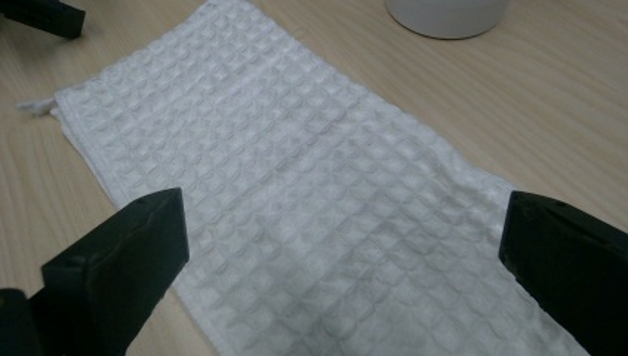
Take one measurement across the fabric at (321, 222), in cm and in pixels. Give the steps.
Physical size ~ 15.2 cm
Endpoints: (191, 314), (441, 139)
Apparent size = sqrt((441 - 191)**2 + (314 - 139)**2) = 305 px
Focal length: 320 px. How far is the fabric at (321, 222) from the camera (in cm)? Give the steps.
Depth = focal length * physical size / apparent size = 320 * 15.2 / 305 = 15.9 cm
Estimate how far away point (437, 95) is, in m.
0.19
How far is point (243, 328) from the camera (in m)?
0.14
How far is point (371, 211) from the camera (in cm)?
16.4
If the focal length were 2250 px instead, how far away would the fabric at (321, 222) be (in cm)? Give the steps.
Depth = focal length * physical size / apparent size = 2250 * 15.2 / 305 = 112.1 cm
